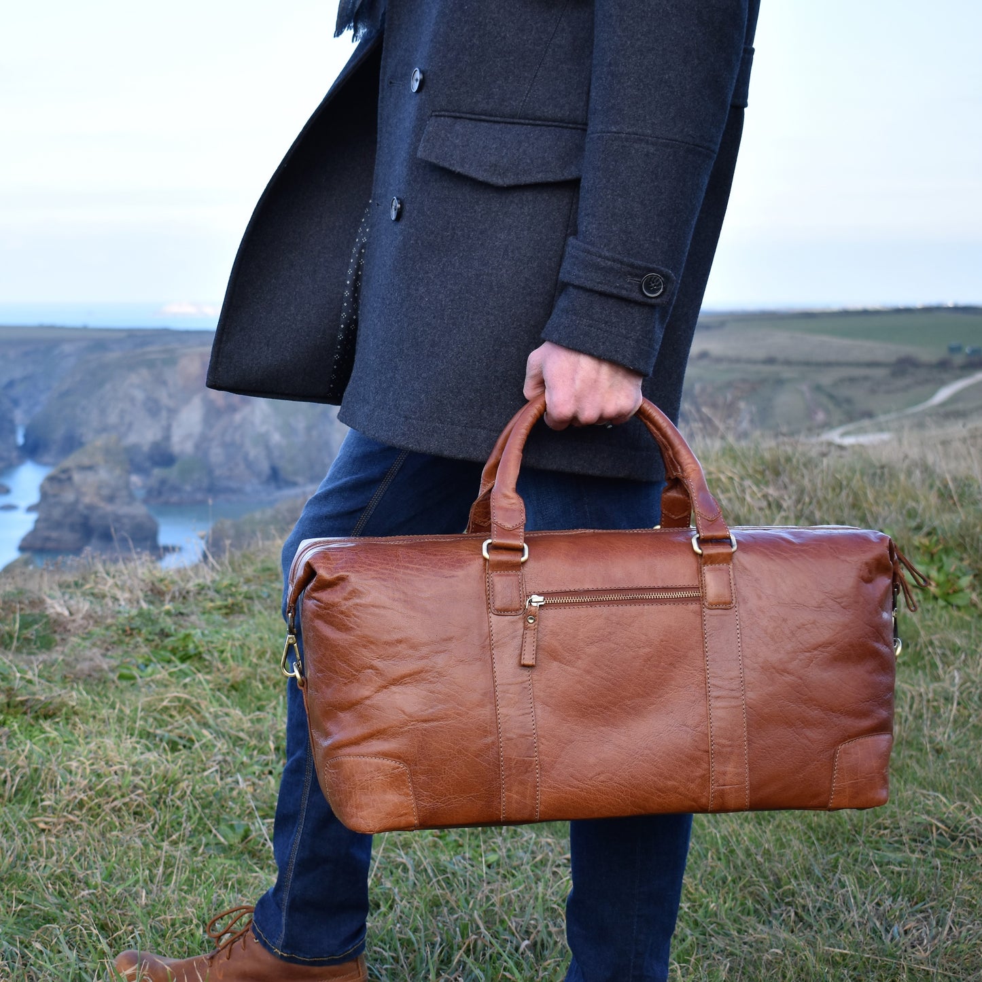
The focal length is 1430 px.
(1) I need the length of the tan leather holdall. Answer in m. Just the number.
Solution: 0.53
